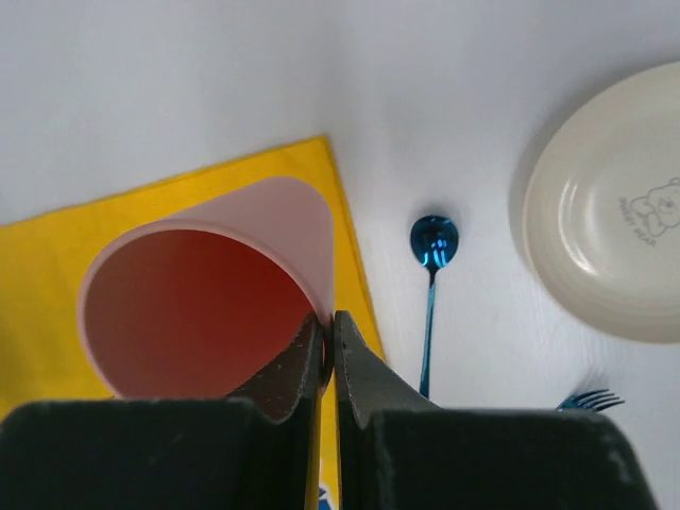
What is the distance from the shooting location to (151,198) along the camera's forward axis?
0.407 meters

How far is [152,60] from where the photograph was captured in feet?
1.220

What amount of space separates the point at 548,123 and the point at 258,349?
0.268 metres

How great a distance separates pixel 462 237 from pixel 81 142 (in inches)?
14.96

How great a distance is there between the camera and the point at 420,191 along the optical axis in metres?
0.346

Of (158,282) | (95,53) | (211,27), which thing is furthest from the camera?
(95,53)

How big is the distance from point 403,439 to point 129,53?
1.458ft

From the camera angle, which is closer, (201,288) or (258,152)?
(201,288)

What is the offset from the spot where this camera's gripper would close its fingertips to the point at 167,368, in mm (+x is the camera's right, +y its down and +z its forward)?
(-63, 22, 11)

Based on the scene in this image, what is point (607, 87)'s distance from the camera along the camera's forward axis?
0.294 m

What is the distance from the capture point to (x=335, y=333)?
11.9cm

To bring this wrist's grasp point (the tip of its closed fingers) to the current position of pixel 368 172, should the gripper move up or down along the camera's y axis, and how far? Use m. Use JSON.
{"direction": "up", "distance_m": 0.093}

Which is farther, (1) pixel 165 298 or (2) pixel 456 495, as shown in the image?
(1) pixel 165 298

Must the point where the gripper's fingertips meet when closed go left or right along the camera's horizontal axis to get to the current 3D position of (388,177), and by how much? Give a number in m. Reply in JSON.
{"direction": "right", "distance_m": 0.044}

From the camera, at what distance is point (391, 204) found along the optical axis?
35.4 cm

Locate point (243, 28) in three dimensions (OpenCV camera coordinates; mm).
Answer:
(-80, -193, 345)

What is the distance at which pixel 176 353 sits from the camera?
0.549 feet

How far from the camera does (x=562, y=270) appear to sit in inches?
13.16

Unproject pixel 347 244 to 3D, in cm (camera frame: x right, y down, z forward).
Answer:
(0.7, -1.2, 37.0)

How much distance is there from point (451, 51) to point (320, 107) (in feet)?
0.363

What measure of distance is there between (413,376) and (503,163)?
0.674 ft

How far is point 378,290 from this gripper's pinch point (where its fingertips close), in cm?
23.1

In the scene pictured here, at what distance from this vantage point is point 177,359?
166 millimetres

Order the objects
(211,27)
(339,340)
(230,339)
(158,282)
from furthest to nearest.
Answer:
(211,27)
(230,339)
(158,282)
(339,340)

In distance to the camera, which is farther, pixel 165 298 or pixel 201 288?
pixel 201 288

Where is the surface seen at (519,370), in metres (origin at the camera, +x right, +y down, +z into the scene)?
(0.158, 0.098, 0.365)

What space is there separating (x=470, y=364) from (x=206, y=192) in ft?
0.951
